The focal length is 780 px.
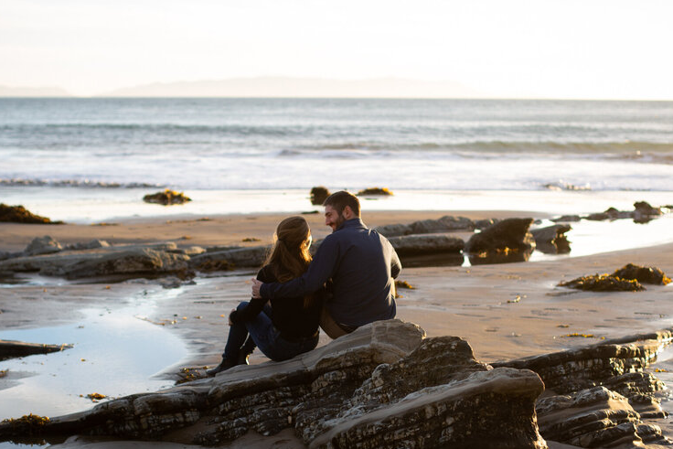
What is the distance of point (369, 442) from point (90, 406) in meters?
2.98

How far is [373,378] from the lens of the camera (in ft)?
18.7

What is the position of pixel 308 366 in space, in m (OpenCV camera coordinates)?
(-0.23, 1.19, 6.44)

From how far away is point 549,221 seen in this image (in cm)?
1962

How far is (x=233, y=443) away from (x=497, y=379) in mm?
2259

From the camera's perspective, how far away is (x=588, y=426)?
5697 millimetres

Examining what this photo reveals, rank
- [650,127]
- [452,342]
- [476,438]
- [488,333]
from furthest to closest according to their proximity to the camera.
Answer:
[650,127] → [488,333] → [452,342] → [476,438]

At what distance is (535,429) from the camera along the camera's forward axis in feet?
16.5

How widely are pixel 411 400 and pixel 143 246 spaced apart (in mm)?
10202

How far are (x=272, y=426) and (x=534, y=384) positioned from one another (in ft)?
7.21

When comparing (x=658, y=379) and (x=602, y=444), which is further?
(x=658, y=379)

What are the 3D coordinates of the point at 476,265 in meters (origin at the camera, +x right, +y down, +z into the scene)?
(2.58, 0.76, 14.27)

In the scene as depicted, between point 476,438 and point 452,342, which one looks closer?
point 476,438

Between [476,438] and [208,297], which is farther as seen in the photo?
[208,297]

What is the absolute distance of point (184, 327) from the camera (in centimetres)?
967

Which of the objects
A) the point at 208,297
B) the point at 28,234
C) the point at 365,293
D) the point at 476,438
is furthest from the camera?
the point at 28,234

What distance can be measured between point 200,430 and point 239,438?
33 cm

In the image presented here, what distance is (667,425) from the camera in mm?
5974

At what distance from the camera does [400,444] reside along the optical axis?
4920mm

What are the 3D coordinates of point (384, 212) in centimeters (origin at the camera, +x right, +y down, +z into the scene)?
(131, -31, 2125)

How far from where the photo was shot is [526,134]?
59.1 metres

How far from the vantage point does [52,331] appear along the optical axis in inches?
377

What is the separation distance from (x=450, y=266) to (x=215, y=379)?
331 inches
